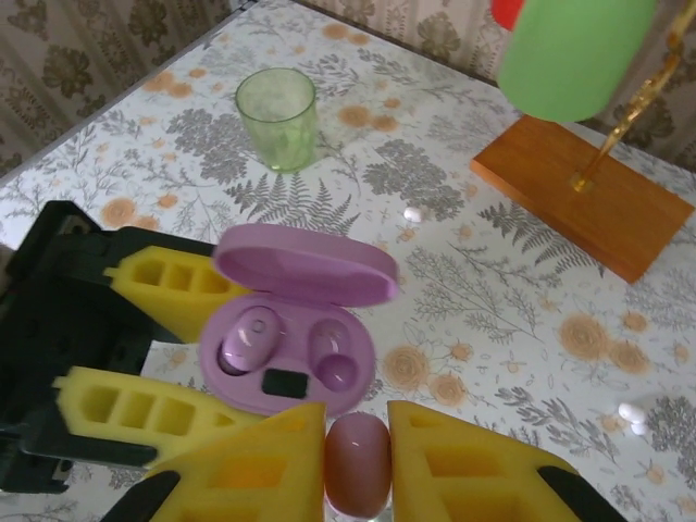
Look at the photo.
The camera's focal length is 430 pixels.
[request] Centered and lined up on top of the green cup, would the earbud at x=250, y=343 extend past both ends of it?
[reply] No.
[request] Does the green cup need a smaller clear spot on the shelf than the earbud at x=250, y=343 before the robot sets it down?
[reply] No.
[request] If the camera's view of one object were obstructed by the other after lining them up, which would be doing the obstructing, the earbud at x=250, y=343 or the green cup?
[reply] The earbud.
[request] A shout from the camera bounces off each object. Which of the green cup or the earbud at x=250, y=343 sends its echo back slower?
[reply] The green cup.
